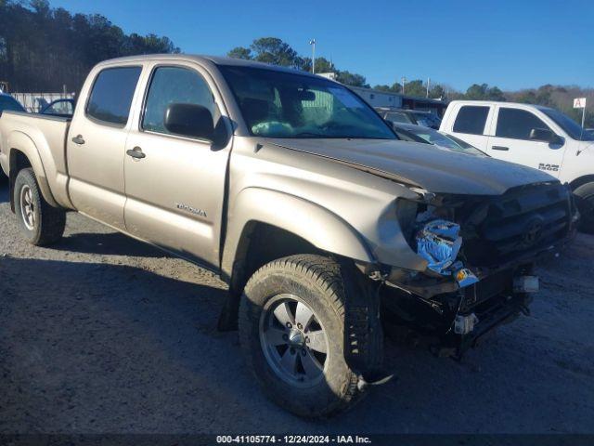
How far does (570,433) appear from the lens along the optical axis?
9.38 feet

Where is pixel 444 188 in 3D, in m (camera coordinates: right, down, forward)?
(0.75, -0.18, 2.58)

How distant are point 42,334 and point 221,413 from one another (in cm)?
163

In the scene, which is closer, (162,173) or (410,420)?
(410,420)

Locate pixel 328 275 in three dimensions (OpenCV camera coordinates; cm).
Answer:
(16, 27, 258)

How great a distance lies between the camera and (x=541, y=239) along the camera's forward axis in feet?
10.2

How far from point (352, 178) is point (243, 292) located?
982mm

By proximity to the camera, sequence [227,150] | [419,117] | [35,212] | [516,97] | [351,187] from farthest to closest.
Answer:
[516,97], [419,117], [35,212], [227,150], [351,187]

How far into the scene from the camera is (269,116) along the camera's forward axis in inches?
140

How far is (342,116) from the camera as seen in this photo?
408 centimetres

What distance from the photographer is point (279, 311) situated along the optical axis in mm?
2910

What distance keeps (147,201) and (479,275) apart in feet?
8.07

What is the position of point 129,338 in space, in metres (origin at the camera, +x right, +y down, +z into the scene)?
(-1.21, 0.84, 3.67)

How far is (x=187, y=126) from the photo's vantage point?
3.20m

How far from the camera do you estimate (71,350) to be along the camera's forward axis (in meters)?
3.44

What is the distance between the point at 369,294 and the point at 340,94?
2.33m

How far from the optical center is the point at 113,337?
3.67 meters

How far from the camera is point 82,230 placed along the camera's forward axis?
254 inches

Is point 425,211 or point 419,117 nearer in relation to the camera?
point 425,211

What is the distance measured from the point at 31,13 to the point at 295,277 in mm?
50258

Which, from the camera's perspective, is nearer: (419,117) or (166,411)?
(166,411)

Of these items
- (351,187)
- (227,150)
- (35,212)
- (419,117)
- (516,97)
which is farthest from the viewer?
(516,97)

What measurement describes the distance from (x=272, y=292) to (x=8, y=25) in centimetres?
4942
